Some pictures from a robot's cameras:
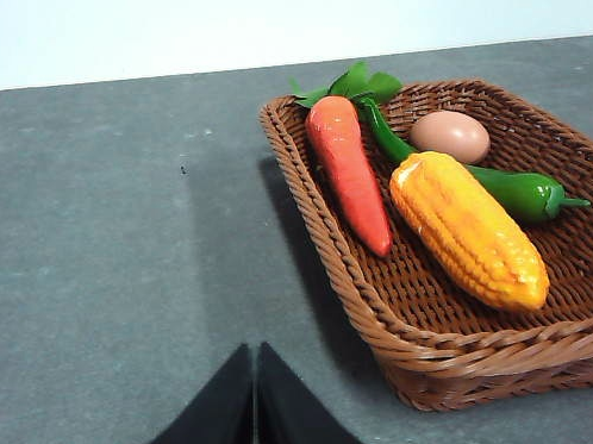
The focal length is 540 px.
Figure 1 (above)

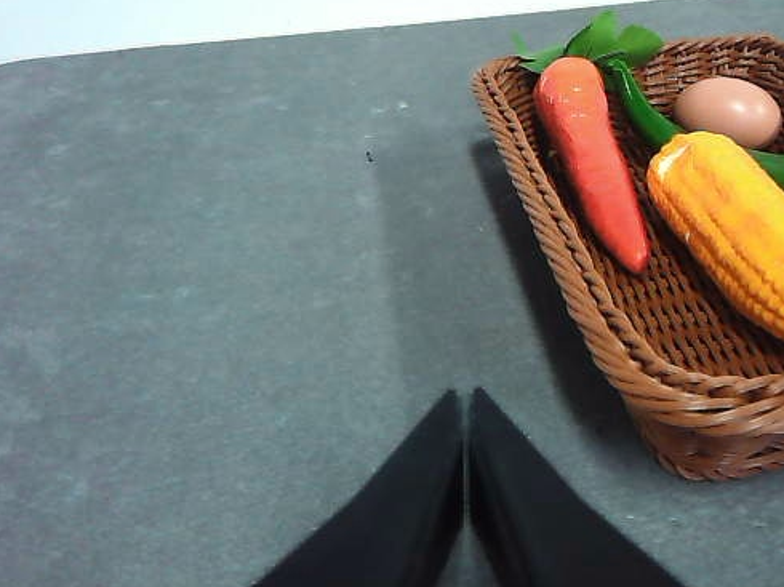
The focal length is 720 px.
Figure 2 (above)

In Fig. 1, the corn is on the right.
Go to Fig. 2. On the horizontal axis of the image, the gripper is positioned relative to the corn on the left.
